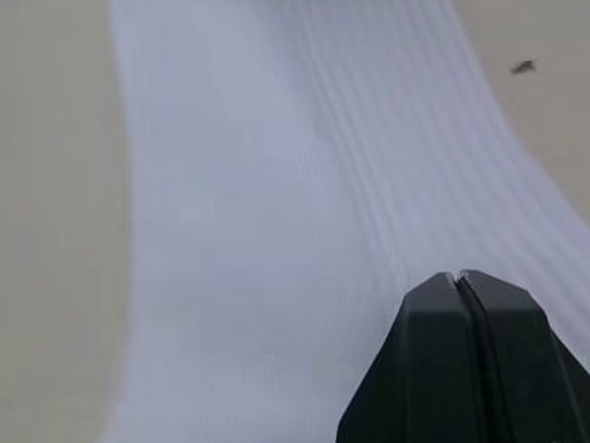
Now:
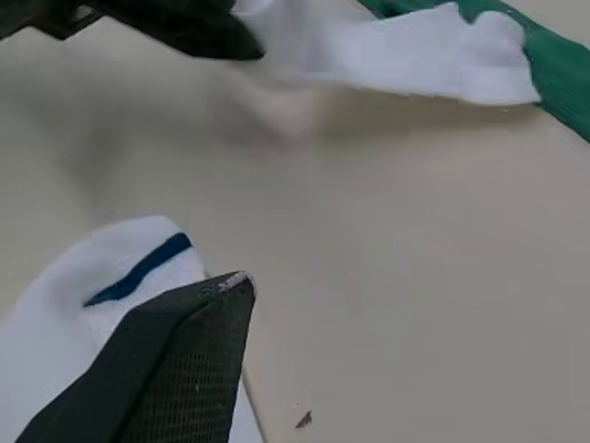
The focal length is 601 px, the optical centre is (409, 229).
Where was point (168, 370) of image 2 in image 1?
on the gripper
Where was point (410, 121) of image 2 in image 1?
out of view
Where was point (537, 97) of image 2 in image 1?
out of view
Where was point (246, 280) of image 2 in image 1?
on the gripper
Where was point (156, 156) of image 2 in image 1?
out of view
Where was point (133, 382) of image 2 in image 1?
on the gripper
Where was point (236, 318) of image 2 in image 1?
on the gripper
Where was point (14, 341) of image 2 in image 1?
out of view
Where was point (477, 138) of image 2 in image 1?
out of view
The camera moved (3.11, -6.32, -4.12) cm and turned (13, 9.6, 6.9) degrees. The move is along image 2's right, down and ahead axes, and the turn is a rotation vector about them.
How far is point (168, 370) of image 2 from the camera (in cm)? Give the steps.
Match in image 1: it moves with the camera, so can't triangulate
Estimated depth ≈ 6.8 cm
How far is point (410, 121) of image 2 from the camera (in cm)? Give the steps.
Match in image 1: out of view, so can't triangulate
Estimated depth ≈ 32.2 cm
